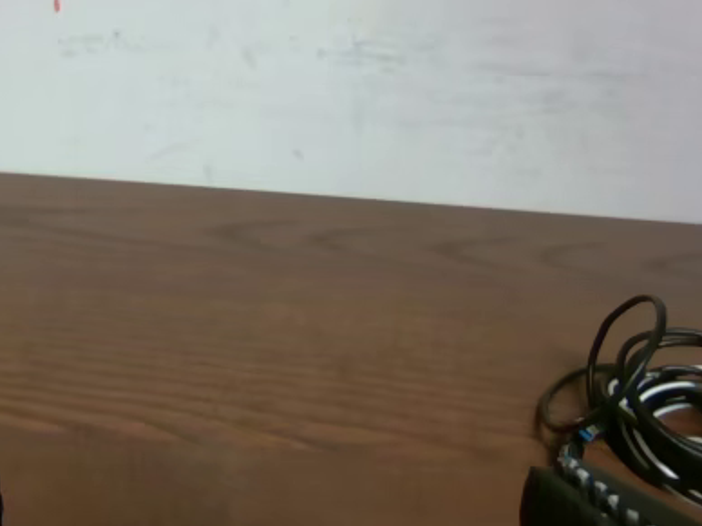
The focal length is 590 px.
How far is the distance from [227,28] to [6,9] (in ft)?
0.672

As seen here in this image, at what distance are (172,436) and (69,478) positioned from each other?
5.4cm

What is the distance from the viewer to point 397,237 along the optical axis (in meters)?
0.524

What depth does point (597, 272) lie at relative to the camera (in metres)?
0.517

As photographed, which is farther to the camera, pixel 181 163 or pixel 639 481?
pixel 181 163

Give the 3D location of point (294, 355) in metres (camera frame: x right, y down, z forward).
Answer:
(-0.036, 0.058, 0.364)

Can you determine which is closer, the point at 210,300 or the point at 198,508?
the point at 198,508

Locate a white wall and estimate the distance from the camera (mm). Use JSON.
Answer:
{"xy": [406, 69], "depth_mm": 571}

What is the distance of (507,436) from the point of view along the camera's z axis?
1.089 feet

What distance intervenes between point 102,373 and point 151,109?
0.330 metres

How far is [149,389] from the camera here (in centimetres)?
31.6

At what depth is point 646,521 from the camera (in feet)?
0.249

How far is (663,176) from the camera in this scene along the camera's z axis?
0.651 meters

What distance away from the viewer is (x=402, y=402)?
34.2 centimetres

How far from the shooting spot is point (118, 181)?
21.49 inches

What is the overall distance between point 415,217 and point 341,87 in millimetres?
144

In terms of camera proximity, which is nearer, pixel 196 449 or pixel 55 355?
pixel 196 449

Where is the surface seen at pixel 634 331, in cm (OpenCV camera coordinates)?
(19.8, 4.9, 44.6)
